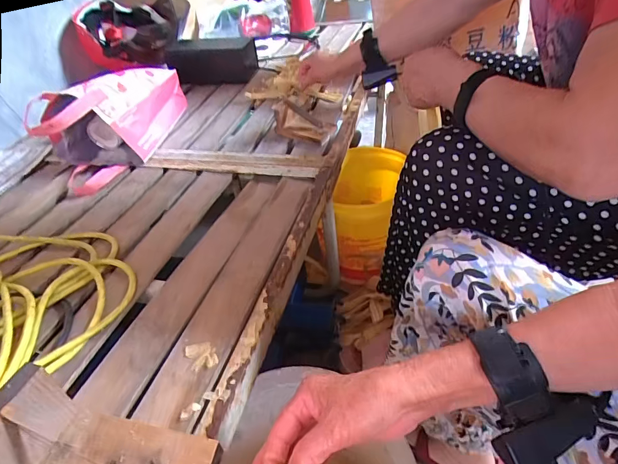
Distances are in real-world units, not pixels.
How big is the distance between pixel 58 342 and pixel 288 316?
0.38 m

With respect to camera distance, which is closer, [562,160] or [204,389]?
[562,160]

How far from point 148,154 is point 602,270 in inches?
29.72

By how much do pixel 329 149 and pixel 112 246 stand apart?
39.5 cm

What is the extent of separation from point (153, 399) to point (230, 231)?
0.843ft

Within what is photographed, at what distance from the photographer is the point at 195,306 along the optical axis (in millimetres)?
457

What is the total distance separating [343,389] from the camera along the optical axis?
0.934ft

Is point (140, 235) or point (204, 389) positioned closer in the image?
point (204, 389)

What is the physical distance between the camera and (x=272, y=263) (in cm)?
49.8

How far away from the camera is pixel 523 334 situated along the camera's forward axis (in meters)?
0.28

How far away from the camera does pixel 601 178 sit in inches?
12.79

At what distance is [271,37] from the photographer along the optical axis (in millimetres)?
1142

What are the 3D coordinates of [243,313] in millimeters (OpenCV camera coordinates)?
(-74, 93, 444)

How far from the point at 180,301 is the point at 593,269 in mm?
523

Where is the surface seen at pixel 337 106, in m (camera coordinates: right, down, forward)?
(0.060, -0.266, 0.826)

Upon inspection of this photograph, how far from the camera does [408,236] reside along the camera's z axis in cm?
57.1

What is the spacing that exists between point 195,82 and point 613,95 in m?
0.95

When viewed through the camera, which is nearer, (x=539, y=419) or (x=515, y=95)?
(x=539, y=419)

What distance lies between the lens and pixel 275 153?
28.52 inches

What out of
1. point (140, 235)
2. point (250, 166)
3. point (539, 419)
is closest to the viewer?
point (539, 419)

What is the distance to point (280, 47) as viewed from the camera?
113.3 centimetres

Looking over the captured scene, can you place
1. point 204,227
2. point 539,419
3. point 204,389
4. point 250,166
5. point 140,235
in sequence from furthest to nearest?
1. point 204,227
2. point 250,166
3. point 140,235
4. point 204,389
5. point 539,419

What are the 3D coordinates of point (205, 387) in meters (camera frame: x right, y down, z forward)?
(-0.100, 0.150, 0.375)
